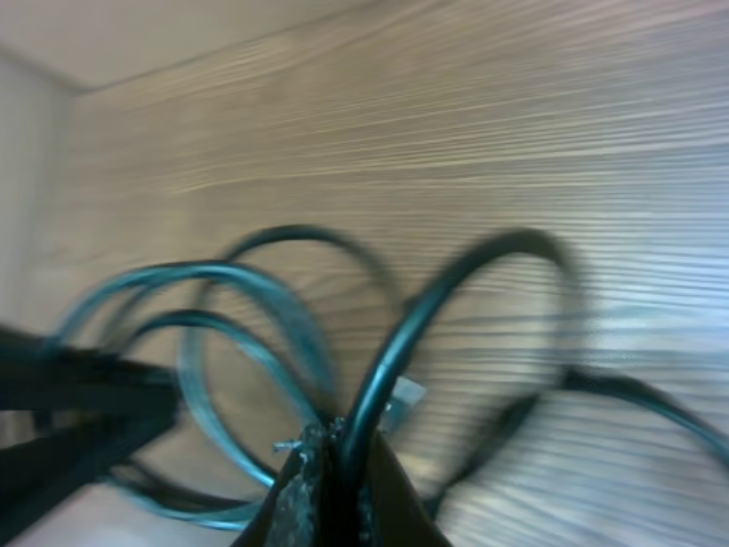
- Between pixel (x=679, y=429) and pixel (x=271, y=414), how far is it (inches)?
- about 11.6 in
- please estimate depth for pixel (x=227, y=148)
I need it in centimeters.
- about 53.3 cm
